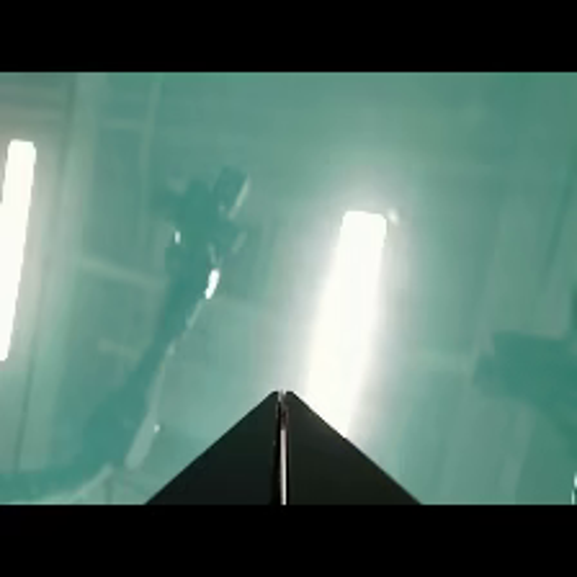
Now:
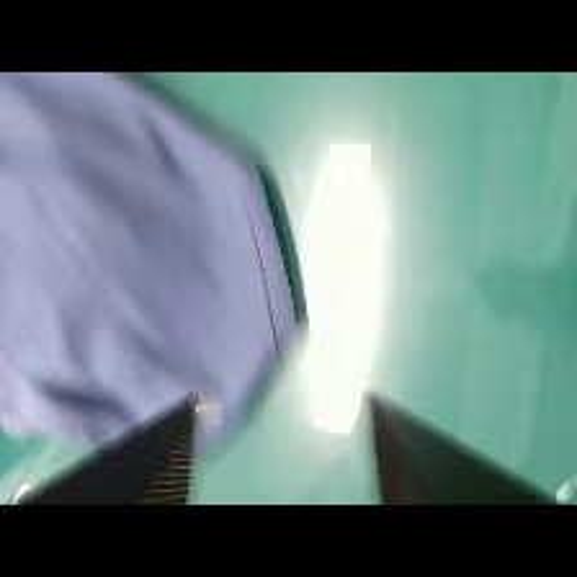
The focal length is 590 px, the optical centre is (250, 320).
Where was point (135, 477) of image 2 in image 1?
on the gripper
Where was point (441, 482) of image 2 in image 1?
on the gripper
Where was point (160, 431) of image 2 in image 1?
on the gripper
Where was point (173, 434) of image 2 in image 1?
on the gripper
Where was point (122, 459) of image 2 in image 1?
on the gripper
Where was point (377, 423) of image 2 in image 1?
on the gripper
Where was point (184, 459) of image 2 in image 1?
on the gripper
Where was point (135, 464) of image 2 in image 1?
on the gripper
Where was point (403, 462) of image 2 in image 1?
on the gripper
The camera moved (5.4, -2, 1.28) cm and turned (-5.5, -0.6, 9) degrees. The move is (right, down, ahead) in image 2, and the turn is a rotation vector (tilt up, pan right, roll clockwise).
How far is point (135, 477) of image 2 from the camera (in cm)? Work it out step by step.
Same point in image 1: it moves with the camera, so can't triangulate
Depth by eye ≈ 11.2 cm
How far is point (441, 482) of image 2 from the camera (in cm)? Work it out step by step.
Same point in image 1: it moves with the camera, so can't triangulate
Depth by eye ≈ 11.6 cm
